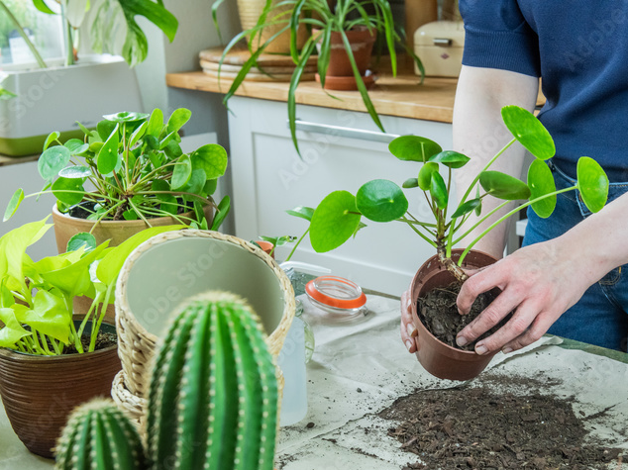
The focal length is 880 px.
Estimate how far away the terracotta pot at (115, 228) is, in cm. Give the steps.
Endpoints: (52, 211), (180, 223)
Real size ≈ 15.1 cm
Apparent size = √((180 - 52)² + (223 - 211)²) = 129 px
Depth = focal length × real size / apparent size = 880 × 15.1 / 129 = 103.0 cm
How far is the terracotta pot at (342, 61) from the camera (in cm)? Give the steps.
Endpoints: (351, 29), (351, 90)
Real size ≈ 16.9 cm
Apparent size = 90 - 29 = 61 px
Depth = focal length × real size / apparent size = 880 × 16.9 / 61 = 243.8 cm
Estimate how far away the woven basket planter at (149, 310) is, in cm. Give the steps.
Endpoints: (140, 245), (139, 422)
Real size ≈ 16.5 cm
Apparent size = √((140 - 139)² + (422 - 245)²) = 177 px
Depth = focal length × real size / apparent size = 880 × 16.5 / 177 = 82.0 cm
